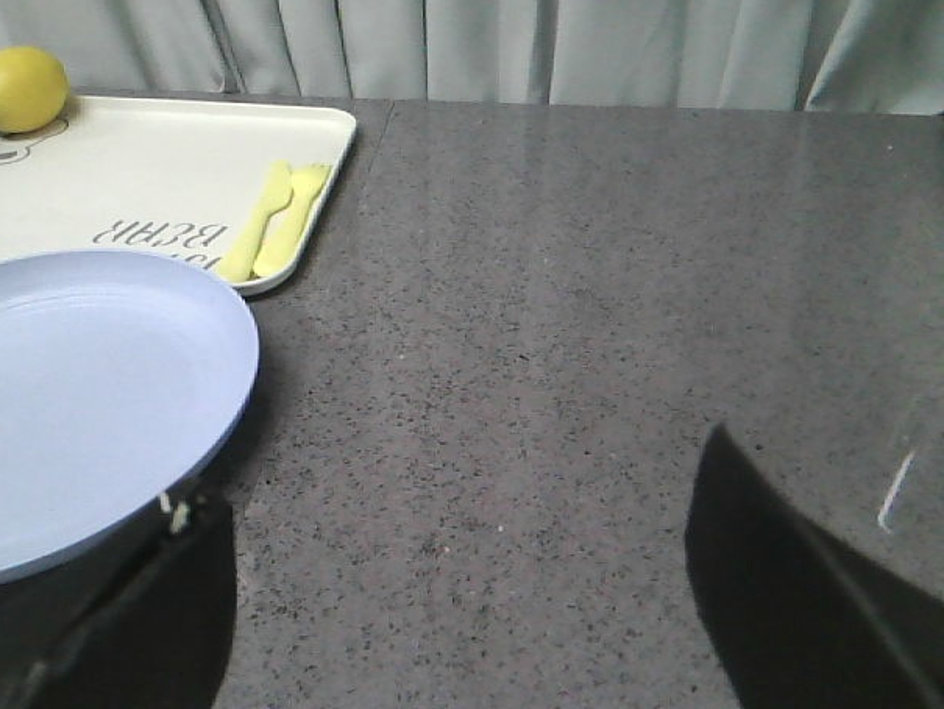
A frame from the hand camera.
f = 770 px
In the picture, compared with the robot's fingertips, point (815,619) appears lower.
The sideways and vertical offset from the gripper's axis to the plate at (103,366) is 18.7 cm left and 10.1 cm down.
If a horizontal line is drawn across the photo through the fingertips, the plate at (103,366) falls above it.
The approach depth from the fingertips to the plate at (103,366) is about 28.3 cm.
